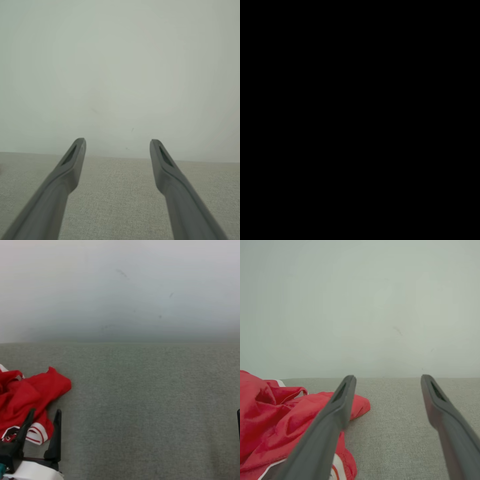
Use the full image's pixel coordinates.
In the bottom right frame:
Compute the depth of the spot at (396, 315) in camera coordinates. I need it in centimeters. 58.8 centimeters
Estimate the camera's range to the spot at (275, 316). I need it in centimeters. 60.1 centimeters
Report the depth value at the spot at (398, 264). I need it in centimeters. 52.3 centimeters
I wonder if the spot at (325, 455) is further away from the camera than the spot at (270, 376). nope
how far is it the spot at (363, 264) to the spot at (414, 294)
I need it in centimeters. 20.0 centimeters
